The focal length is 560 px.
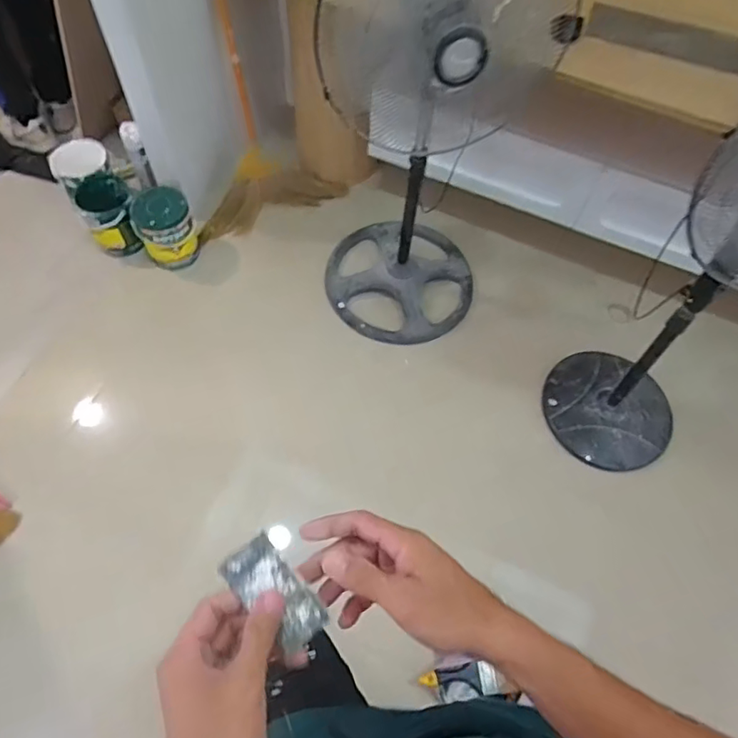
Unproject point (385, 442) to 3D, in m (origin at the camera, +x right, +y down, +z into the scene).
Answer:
(0.065, 0.300, 2.277)

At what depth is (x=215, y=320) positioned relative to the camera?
1957 millimetres

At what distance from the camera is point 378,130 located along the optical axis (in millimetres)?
1503

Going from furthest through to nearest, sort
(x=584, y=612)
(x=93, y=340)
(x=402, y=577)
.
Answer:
(x=584, y=612) → (x=93, y=340) → (x=402, y=577)

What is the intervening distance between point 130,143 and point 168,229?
0.314m

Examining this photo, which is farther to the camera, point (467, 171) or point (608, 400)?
point (467, 171)

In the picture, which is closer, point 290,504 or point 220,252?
point 220,252

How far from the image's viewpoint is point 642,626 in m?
1.972

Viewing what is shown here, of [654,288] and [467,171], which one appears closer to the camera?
[654,288]

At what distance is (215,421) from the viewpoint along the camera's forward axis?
2.022 meters

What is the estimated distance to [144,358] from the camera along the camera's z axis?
1.884 m

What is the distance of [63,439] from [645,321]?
1.855 meters

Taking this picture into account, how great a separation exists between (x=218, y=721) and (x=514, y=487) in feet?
6.371

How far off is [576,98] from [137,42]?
1.202 meters

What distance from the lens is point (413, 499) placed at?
2326 mm

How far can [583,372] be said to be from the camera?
1681mm

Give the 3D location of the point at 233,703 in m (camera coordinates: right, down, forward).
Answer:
(-0.085, 0.209, 0.350)

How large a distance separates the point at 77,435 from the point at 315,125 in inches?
50.62

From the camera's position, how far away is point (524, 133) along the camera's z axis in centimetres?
173.1

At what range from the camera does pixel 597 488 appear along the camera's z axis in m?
1.987

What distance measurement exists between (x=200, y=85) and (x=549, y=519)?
1.919 metres

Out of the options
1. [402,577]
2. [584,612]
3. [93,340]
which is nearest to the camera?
[402,577]

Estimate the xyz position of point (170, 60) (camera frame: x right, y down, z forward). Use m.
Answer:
(-0.556, -0.867, 1.575)
